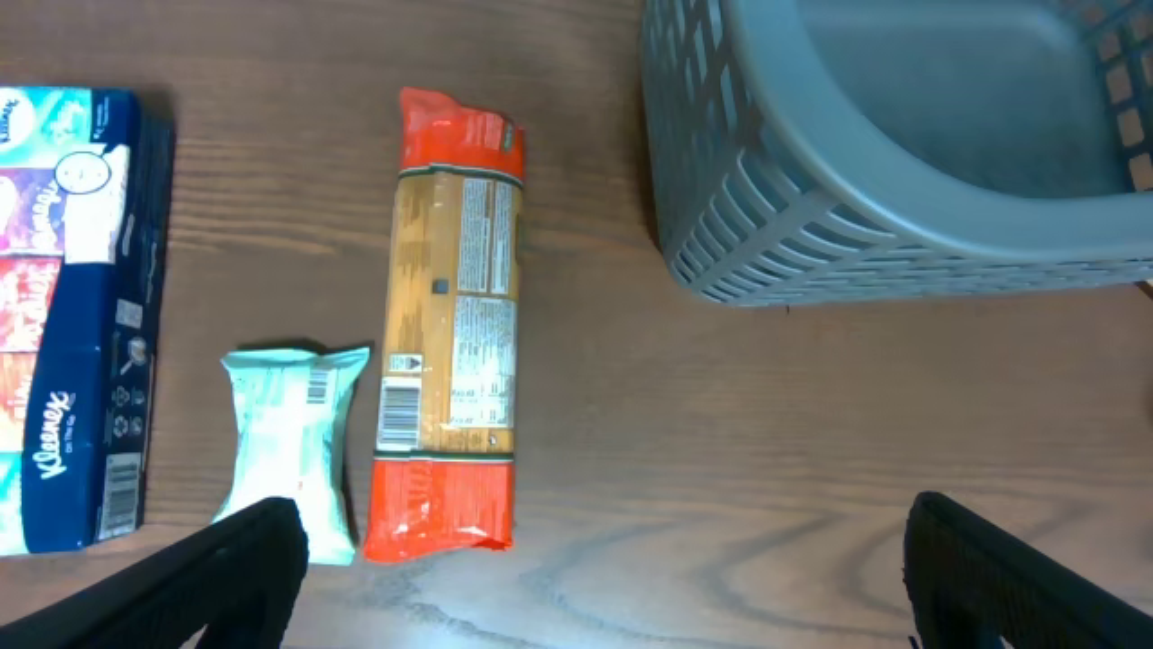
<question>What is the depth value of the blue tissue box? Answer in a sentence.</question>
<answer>The camera depth at the blue tissue box is 33.2 cm.</answer>
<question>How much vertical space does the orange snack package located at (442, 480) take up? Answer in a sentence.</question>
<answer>As it sits, the orange snack package located at (442, 480) is 4.0 cm tall.</answer>
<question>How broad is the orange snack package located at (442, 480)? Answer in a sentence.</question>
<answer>A grasp on the orange snack package located at (442, 480) requires a jaw opening of about 7.9 cm.</answer>
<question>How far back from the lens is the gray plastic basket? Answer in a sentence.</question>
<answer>The estimated depth of the gray plastic basket from the camera is 13.9 cm.</answer>
